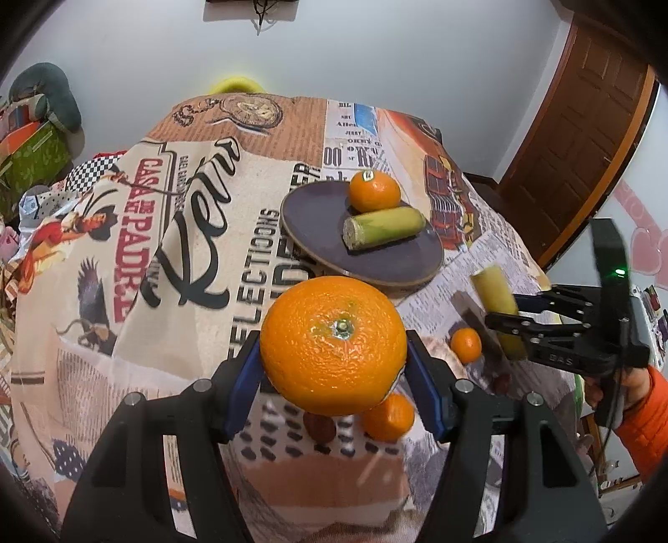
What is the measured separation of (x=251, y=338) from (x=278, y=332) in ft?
0.058

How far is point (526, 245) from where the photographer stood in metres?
1.498

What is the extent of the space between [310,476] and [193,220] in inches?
9.98

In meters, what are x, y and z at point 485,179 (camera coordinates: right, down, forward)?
(1.332, -0.788, 1.889)

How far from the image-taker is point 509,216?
5.511ft

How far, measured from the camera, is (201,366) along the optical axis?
16.9 centimetres

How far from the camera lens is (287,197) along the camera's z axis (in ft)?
0.939

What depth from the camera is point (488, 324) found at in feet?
0.695

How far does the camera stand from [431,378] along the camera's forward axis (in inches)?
3.12

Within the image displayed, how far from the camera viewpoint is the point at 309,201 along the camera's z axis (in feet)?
0.995

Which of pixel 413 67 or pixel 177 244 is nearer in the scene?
pixel 177 244

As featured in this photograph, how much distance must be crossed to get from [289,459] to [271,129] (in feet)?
1.553

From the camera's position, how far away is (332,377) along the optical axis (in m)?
0.084

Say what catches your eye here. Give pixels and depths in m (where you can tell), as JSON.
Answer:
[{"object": "dark round plate", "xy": [317, 217], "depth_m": 0.290}, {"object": "wooden door", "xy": [584, 137]}]

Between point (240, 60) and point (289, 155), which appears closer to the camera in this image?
point (289, 155)

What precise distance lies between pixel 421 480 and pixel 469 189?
51.4 centimetres

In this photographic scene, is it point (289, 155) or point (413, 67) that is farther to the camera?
point (413, 67)

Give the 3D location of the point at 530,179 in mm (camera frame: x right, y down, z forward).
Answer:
(1569, -713, 1515)
